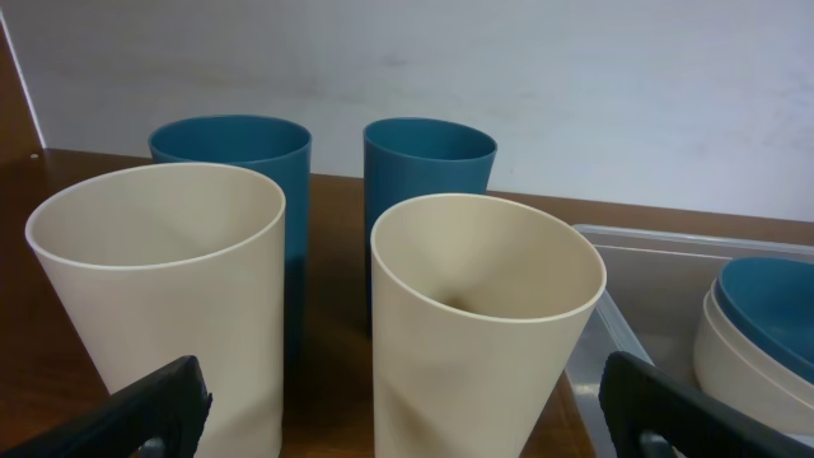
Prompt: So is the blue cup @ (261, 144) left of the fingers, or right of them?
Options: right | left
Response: left

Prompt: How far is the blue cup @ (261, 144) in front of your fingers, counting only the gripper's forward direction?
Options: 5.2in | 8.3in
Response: 8.3in

